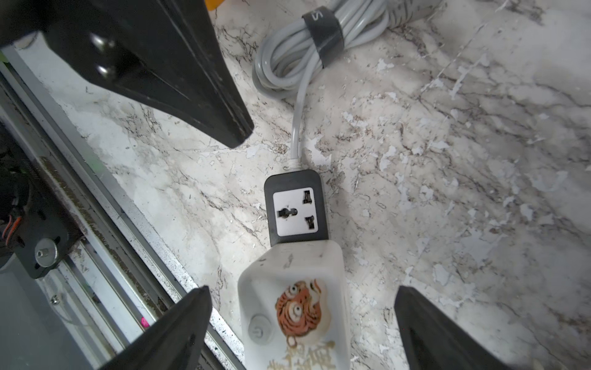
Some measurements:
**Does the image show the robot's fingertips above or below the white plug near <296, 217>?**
below

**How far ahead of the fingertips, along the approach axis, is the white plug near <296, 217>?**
77mm

